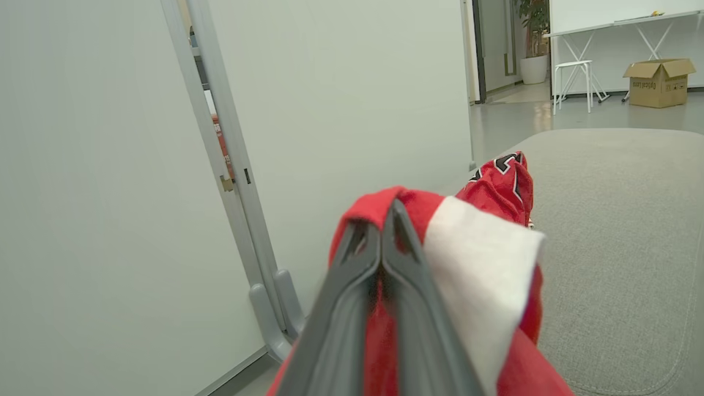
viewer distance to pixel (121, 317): 66 cm
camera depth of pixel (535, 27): 422 cm
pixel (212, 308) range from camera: 77 cm
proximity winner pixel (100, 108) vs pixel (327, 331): pixel (327, 331)
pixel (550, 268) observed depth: 47 cm
